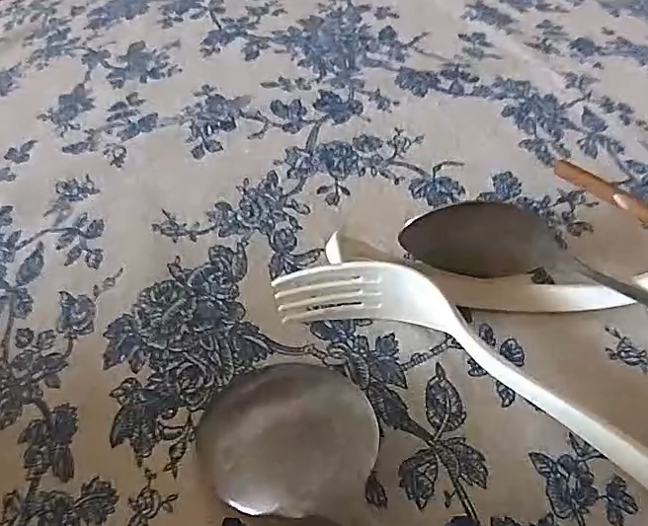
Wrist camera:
Question: Give me the depth of the point at (624, 57). No need to be exact.
Answer: Approximately 0.29 meters.

Question: How far back from the lens is the point at (286, 506)? No need to be exact.
Answer: Around 0.13 meters.

Question: If you measured straight from the point at (624, 57) to the point at (71, 469) with a ruler, what would you get? No need to be exact.
Answer: They're about 0.32 meters apart.

Question: Is the point at (128, 395) farther from the camera than the point at (560, 85), or is it the other way around?
Answer: the point at (560, 85)

Question: How far apart are the point at (528, 274) and the point at (286, 506) in real space, point to point? No need to be exact.
Answer: Approximately 0.10 meters.

Question: If you stretched a string from the point at (560, 85) straight to the point at (526, 396), how long would it be? No need to be exact.
Answer: 0.18 meters or so.

Question: What is the distance between the camera and the point at (528, 274)? No need to be exact.
Answer: 0.18 meters.

Question: What's the depth to the point at (526, 396)? No need to be exact.
Answer: About 0.14 meters.

